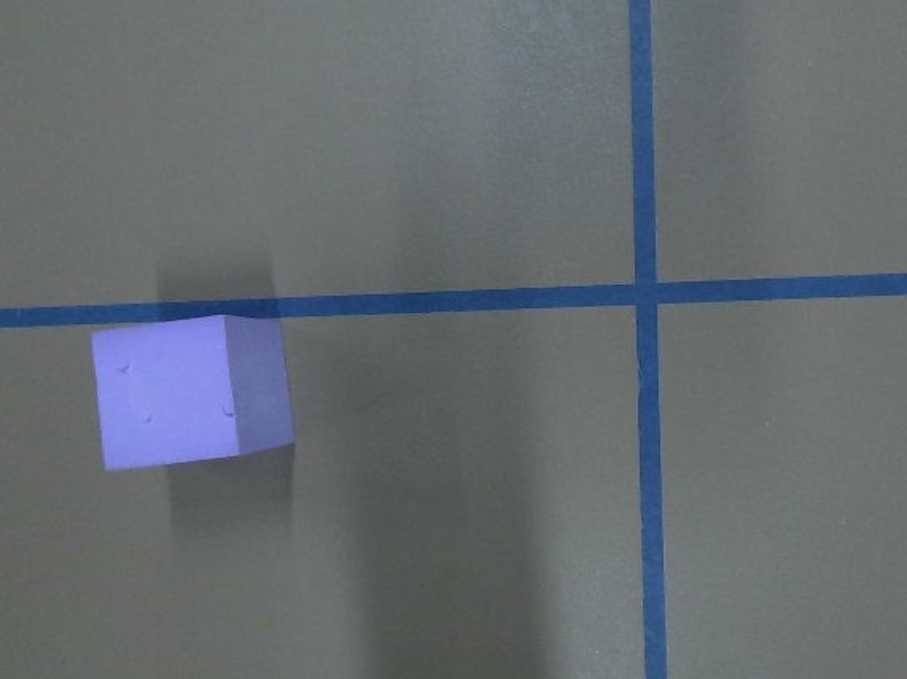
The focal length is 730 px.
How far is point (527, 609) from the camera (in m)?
0.354
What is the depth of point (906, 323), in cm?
33.7
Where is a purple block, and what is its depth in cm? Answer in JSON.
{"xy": [190, 390], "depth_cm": 31.0}
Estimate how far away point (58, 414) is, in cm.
38.0
